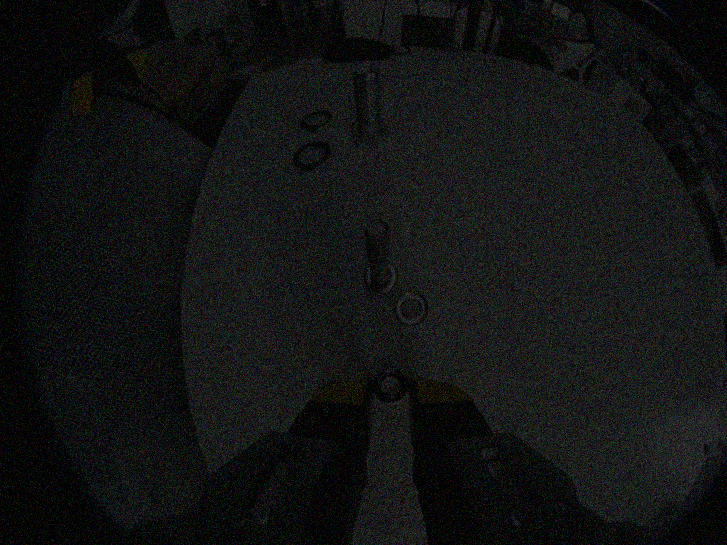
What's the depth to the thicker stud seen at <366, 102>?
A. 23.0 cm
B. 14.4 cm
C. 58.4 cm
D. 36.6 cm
B
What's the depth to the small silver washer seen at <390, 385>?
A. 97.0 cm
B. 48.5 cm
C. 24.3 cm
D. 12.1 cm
D
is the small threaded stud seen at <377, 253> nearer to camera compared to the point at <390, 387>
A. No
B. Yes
B
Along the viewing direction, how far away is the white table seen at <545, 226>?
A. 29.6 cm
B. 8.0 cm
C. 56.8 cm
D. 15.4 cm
D
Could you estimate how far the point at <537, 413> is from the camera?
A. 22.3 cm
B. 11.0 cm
B
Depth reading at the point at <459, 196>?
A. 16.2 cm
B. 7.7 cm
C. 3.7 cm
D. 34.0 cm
A
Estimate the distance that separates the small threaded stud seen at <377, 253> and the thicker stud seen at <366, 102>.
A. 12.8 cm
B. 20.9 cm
A
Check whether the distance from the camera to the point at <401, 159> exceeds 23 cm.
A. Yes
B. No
B
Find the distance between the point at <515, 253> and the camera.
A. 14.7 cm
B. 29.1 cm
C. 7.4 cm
A
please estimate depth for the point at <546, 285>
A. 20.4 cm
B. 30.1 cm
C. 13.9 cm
C
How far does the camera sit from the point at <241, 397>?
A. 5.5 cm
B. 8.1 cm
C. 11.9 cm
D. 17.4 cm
C
